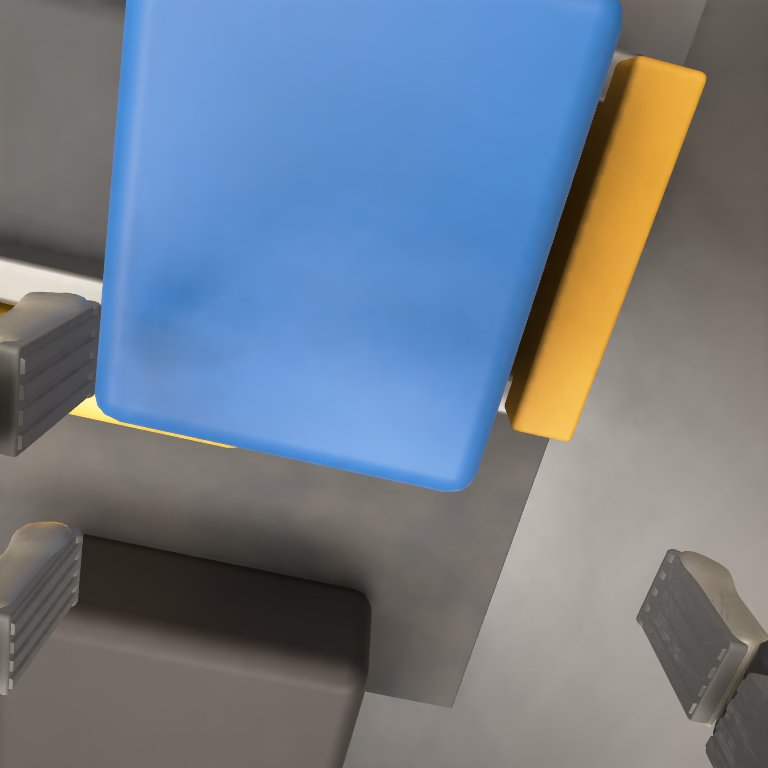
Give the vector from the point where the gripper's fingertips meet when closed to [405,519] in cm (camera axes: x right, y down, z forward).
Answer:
(1.0, 2.5, 12.9)

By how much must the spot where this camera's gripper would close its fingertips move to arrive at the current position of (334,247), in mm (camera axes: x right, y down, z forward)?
(-10, -61, -3)

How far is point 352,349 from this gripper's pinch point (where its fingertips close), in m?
0.040

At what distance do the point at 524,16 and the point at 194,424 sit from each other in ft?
0.377

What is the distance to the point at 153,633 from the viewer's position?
24.3 cm

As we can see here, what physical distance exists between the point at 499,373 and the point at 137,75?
0.100 m

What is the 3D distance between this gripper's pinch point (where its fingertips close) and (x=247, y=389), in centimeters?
4.4

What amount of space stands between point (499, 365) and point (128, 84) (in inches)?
3.93

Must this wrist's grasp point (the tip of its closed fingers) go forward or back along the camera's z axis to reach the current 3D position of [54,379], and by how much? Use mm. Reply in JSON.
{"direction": "back", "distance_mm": 31}

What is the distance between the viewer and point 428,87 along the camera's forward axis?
0.447 ft

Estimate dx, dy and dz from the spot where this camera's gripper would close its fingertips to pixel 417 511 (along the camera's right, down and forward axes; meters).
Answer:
(0.015, 0.021, 0.128)

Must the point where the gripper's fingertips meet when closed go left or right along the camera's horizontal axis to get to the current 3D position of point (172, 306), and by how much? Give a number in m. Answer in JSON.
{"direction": "left", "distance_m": 0.047}

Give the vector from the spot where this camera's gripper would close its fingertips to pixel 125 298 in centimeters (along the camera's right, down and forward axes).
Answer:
(-5.7, -5.1, 0.2)

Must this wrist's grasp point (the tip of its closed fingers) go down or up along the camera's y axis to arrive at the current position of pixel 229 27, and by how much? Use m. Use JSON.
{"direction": "up", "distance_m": 0.102}

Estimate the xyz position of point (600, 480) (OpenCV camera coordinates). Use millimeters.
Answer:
(88, 39, 275)

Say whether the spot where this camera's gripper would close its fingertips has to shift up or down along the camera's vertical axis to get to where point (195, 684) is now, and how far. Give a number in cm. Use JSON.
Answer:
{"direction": "down", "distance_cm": 7.8}

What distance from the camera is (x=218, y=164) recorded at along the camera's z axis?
142 mm

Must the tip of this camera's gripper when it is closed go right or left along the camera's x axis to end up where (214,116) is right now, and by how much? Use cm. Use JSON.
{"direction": "left", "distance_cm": 3.4}

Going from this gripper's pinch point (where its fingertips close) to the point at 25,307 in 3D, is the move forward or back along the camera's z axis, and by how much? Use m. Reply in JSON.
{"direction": "back", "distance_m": 0.030}

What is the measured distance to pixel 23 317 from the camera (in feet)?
0.378
